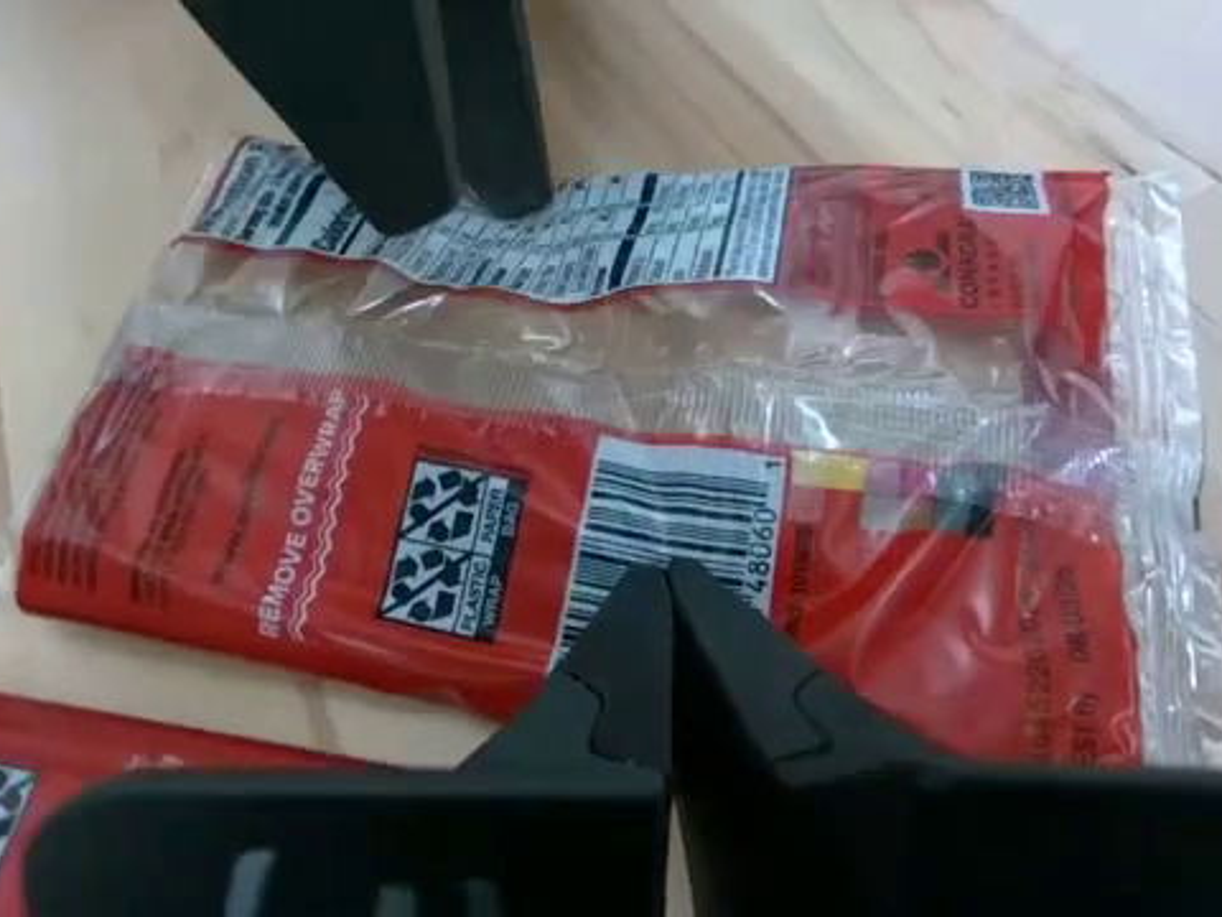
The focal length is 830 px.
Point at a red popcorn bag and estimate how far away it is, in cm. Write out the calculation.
Location: (787, 373)
Endpoints: (72, 428), (1196, 472)
Span in pixels = sqrt((1196 - 72)^2 + (472 - 428)^2) = 1125 px
Physical span ≈ 16.1 cm
Depth = focal length * physical span / span in pixels = 830 * 16.1 / 1125 = 11.9 cm
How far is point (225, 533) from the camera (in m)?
0.115
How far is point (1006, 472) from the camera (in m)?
0.111
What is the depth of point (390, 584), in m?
0.111
